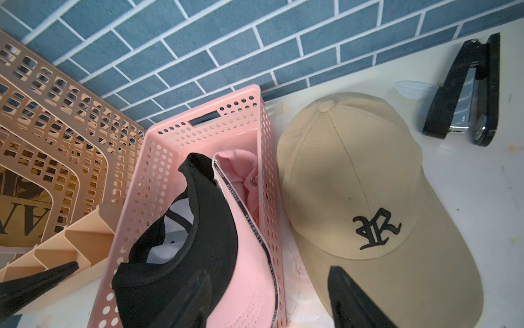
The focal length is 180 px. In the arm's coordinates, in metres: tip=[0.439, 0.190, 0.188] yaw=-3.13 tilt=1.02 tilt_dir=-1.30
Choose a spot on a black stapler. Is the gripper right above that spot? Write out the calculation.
Black stapler: at (464, 93)
Where the gripper would land: (316, 278)
Gap right in the image ≈ 0.224 m
Gap up in the image ≈ 0.206 m
Image right, in the arm's axes = (cos(yaw), sin(yaw)) = (cos(-3.13), sin(-3.13)) = (-1.000, -0.012)
Image up, in the arm's axes = (-sin(yaw), cos(yaw)) = (0.012, -1.000)
Move = gap right × image right + gap up × image up = 0.224 × (-1.000, -0.012) + 0.206 × (0.012, -1.000) = (-0.222, -0.209) m
Goal = tip + move = (0.439, 0.190) + (-0.222, -0.209) = (0.217, -0.019) m
Distance to move = √((-0.222)² + (-0.209)²) = 0.305 m
Lined up (within 0.02 m)? 0.305 ≥ 0.02, so no
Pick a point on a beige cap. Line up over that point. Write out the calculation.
Beige cap: at (354, 184)
Where the gripper would land: (316, 278)
Gap right in the image ≈ 0.060 m
Gap up in the image ≈ 0.078 m
Image right, in the arm's axes = (cos(yaw), sin(yaw)) = (cos(-3.13), sin(-3.13)) = (-1.000, -0.012)
Image up, in the arm's axes = (-sin(yaw), cos(yaw)) = (0.012, -1.000)
Move = gap right × image right + gap up × image up = 0.060 × (-1.000, -0.012) + 0.078 × (0.012, -1.000) = (-0.059, -0.079) m
Goal = tip + move = (0.439, 0.190) + (-0.059, -0.079) = (0.380, 0.111) m
Distance to move = √((-0.059)² + (-0.079)²) = 0.099 m
Lined up already (within 0.02 m)? 0.099 ≥ 0.02, so no
